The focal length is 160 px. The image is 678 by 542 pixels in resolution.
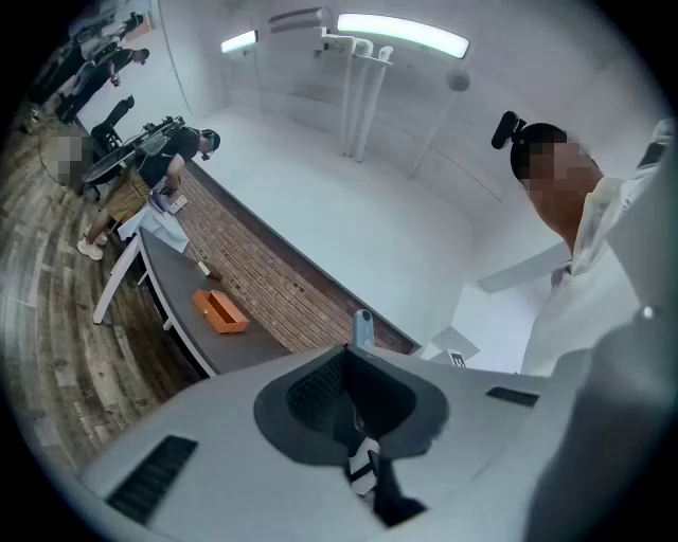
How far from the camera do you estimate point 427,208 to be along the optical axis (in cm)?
164.0

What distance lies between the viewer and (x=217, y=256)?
1286mm

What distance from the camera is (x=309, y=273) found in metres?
1.352

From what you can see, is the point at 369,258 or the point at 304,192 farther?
the point at 304,192

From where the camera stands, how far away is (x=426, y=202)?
1673 millimetres

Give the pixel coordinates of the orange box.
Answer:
(219, 312)

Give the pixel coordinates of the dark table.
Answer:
(179, 301)

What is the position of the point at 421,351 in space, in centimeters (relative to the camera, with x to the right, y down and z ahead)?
(61.5, 64.5, 109.1)

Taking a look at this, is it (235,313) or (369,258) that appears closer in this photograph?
(235,313)

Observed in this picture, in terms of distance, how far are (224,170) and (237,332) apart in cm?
191.9

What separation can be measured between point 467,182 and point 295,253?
201.7cm

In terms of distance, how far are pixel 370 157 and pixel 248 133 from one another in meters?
1.914

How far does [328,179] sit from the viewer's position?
158.5 centimetres

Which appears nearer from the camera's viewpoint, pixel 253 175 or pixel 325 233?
pixel 325 233

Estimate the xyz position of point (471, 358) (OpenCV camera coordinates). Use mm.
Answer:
(1062, 730, 993)

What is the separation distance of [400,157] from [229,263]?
222.8 centimetres

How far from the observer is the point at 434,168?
5.010 ft

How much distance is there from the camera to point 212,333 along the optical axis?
0.535m

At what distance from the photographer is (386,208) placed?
1542mm
